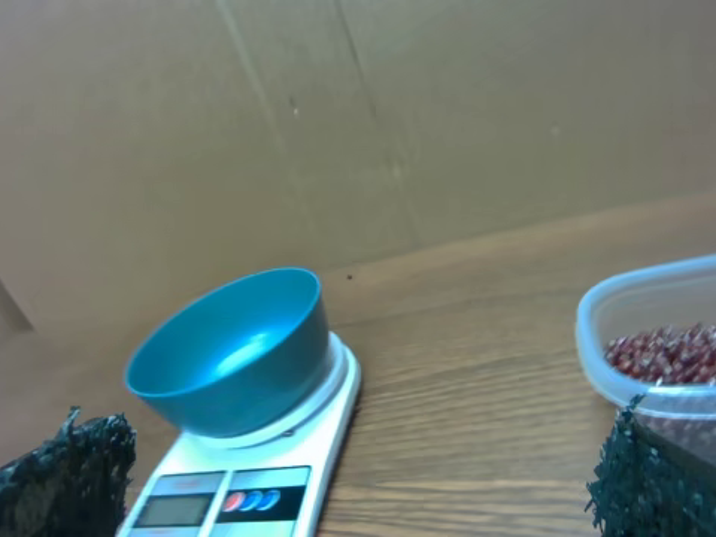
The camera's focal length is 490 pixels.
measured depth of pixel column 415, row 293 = 545 mm
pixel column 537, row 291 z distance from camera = 461 mm
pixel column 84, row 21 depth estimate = 621 mm
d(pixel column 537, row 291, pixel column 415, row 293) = 137 mm
